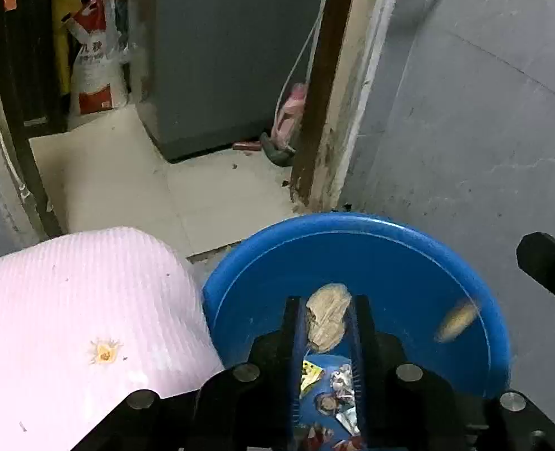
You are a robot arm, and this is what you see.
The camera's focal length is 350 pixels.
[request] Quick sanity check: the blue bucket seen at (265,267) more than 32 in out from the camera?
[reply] no
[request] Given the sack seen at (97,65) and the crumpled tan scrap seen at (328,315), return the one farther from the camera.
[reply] The sack, it's more distant.
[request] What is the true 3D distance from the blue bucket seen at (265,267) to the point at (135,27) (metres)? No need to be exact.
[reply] The distance is about 1.03 m.
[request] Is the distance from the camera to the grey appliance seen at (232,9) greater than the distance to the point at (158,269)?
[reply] yes
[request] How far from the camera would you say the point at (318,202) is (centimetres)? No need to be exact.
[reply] It's 93 cm away.
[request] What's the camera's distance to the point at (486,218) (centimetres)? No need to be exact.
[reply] 60 cm.
